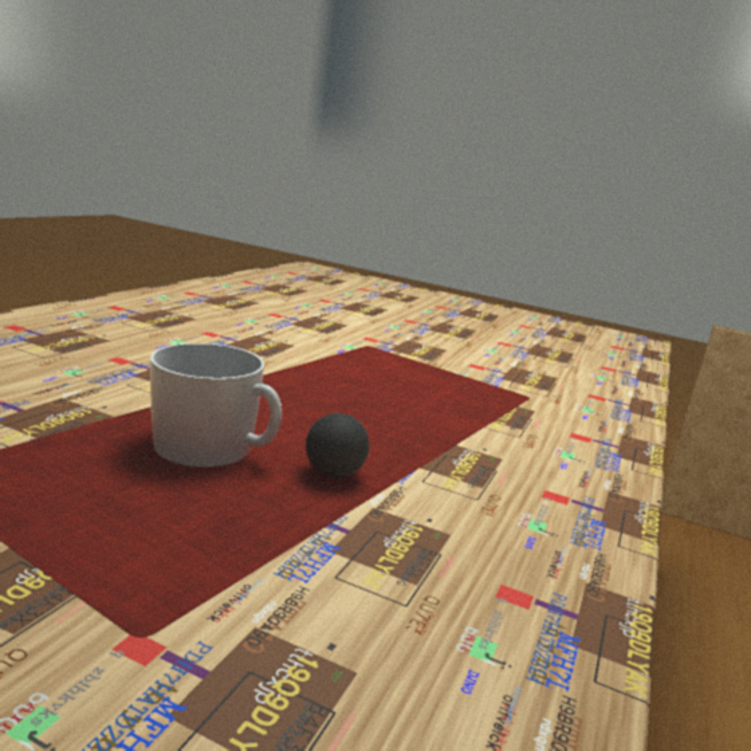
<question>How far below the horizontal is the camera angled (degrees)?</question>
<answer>18°.</answer>
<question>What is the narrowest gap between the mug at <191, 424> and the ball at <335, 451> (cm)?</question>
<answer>2.5 centimeters.</answer>
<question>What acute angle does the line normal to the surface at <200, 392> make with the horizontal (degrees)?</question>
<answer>1°.</answer>
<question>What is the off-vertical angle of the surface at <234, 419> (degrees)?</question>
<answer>4°.</answer>
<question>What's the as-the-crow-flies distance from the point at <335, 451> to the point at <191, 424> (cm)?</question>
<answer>12.3 centimeters.</answer>
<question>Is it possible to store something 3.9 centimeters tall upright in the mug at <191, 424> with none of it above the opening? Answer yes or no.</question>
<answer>Yes.</answer>
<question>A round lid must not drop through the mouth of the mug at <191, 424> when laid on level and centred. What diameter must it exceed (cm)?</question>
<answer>9.3 centimeters.</answer>
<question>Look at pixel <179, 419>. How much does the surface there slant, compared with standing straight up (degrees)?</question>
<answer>4°.</answer>
